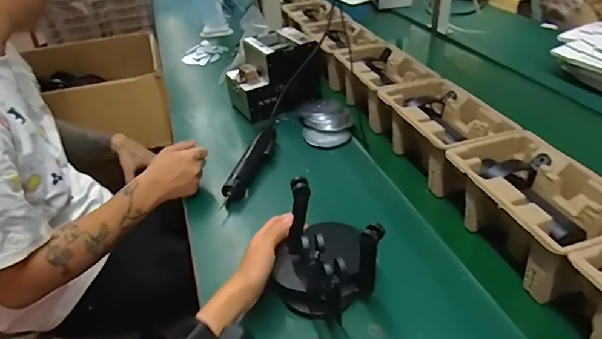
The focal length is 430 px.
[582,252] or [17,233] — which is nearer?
[582,252]

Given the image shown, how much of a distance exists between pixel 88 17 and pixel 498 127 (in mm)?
1761

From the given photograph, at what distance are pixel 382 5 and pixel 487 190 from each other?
3.956 ft

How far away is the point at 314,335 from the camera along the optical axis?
510 millimetres

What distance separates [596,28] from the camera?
108.6 centimetres

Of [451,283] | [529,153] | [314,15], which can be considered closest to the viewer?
[451,283]

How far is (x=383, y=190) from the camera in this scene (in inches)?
27.43

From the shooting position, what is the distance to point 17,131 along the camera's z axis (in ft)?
2.028

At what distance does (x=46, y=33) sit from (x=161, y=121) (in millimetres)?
986

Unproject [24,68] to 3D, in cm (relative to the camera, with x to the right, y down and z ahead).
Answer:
(-50.9, -18.7, 79.4)

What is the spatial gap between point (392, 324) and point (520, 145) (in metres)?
0.333

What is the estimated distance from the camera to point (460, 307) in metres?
0.537

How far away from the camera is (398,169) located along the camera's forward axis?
32.44 inches

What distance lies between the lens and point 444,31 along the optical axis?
51.99 inches

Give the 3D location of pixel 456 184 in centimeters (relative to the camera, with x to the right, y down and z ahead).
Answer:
(24.3, 2.4, 67.3)

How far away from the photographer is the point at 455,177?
670mm

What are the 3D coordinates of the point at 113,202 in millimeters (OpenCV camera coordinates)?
(-289, 51, 665)

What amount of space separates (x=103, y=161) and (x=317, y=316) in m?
0.717

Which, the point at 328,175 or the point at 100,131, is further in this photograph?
the point at 100,131

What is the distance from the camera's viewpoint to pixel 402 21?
1.660 m

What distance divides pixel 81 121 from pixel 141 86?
189 millimetres

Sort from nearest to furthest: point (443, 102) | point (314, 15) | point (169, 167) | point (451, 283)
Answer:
1. point (451, 283)
2. point (169, 167)
3. point (443, 102)
4. point (314, 15)

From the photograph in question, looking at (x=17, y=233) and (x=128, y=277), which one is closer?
(x=17, y=233)
